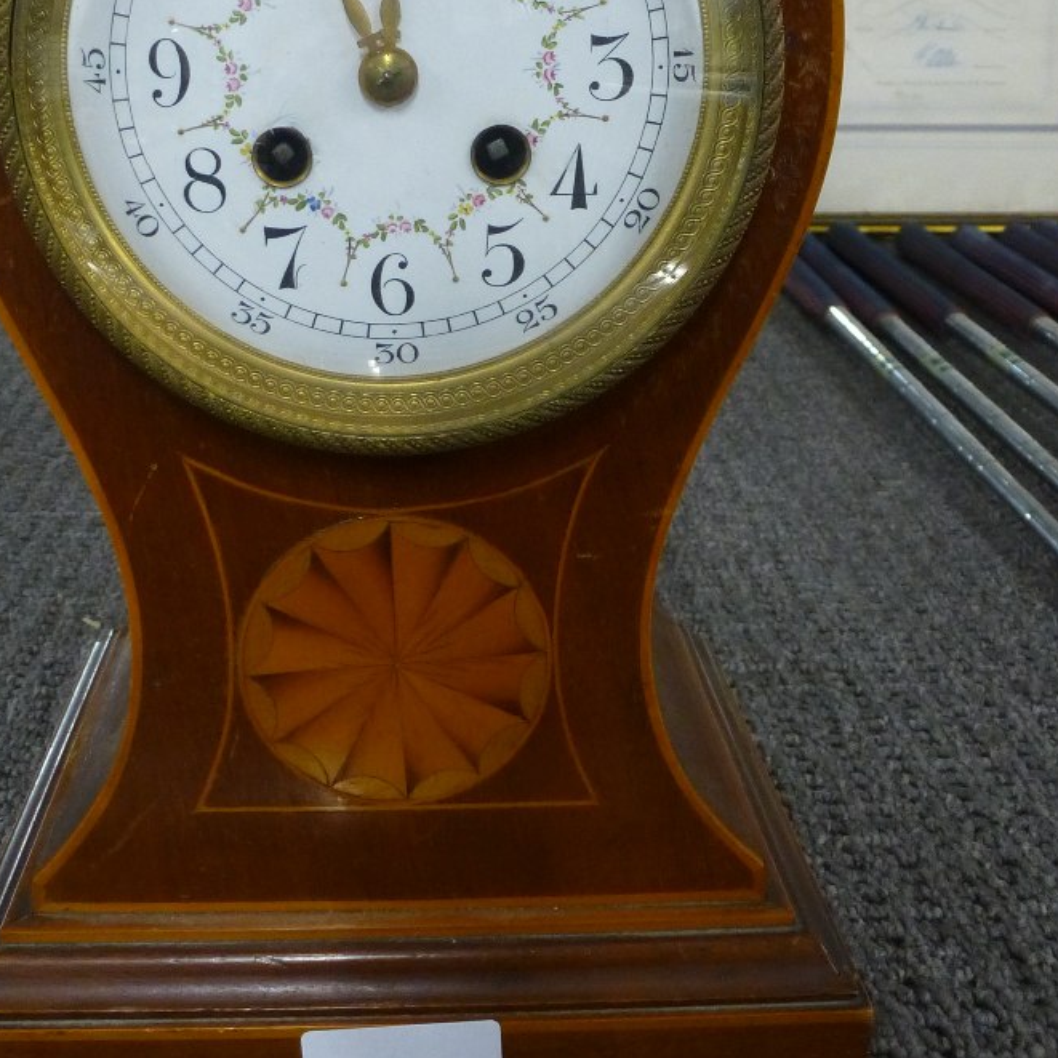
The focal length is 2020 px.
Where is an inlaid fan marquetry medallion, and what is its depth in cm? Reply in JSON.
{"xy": [394, 660], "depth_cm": 41.4}
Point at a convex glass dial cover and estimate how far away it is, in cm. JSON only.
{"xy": [383, 55], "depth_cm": 37.6}
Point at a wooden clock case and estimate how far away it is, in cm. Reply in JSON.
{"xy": [202, 511], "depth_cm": 40.2}
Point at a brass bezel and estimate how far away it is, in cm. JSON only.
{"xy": [280, 378], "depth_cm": 38.7}
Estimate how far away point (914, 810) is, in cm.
51.5
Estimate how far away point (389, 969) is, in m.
0.406
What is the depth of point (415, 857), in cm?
41.8
